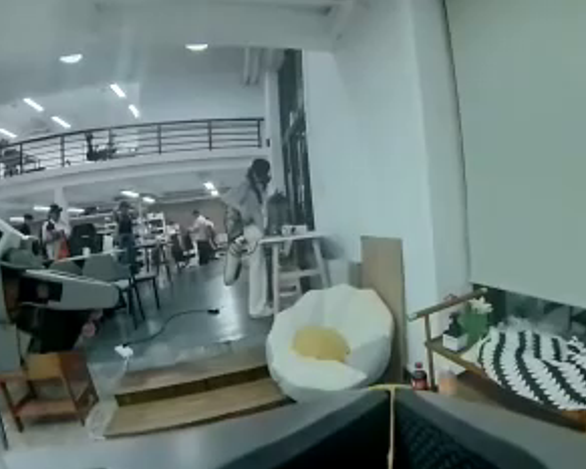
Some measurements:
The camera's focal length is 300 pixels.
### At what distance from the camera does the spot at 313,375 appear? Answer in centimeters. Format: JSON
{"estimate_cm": 172.9}

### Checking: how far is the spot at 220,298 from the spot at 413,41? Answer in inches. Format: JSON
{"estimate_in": 131.2}

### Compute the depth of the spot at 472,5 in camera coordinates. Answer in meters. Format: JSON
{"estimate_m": 1.154}

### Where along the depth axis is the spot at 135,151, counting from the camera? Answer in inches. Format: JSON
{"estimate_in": 166.2}

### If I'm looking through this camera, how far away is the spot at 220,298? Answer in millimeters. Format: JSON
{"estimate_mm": 3772}

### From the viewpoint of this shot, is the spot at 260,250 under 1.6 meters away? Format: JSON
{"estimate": false}

